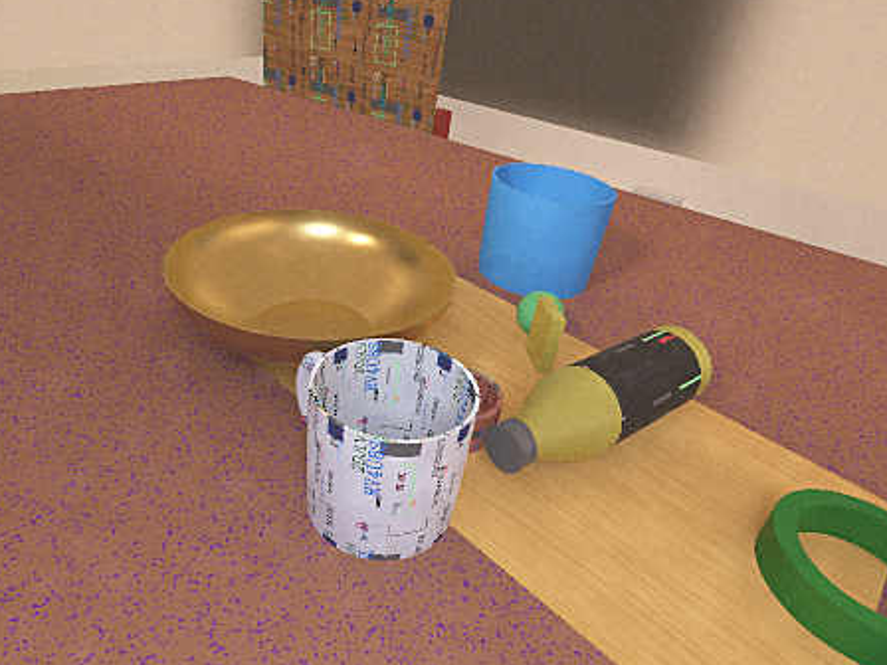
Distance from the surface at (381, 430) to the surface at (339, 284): 194 mm
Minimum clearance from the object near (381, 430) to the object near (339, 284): 16 mm
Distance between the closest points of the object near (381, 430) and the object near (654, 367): 23 mm
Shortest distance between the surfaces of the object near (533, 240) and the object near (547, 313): 93 mm
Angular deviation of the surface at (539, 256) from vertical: 2 deg
